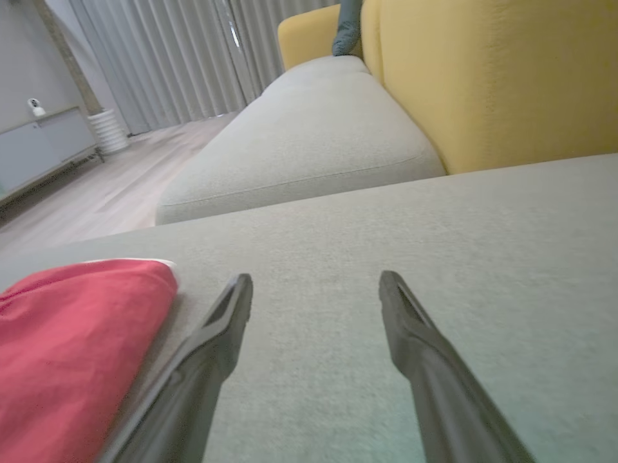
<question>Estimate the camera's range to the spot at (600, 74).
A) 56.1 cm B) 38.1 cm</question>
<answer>B</answer>
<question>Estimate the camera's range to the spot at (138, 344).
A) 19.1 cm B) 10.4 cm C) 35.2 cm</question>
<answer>A</answer>
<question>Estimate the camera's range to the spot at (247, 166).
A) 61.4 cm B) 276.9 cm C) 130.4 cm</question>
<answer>A</answer>
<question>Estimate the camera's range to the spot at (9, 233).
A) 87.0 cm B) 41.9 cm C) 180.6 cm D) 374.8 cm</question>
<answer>C</answer>
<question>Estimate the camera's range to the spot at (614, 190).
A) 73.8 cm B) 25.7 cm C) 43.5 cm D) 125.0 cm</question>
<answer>B</answer>
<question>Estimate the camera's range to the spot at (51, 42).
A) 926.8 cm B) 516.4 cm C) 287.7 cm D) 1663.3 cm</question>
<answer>C</answer>
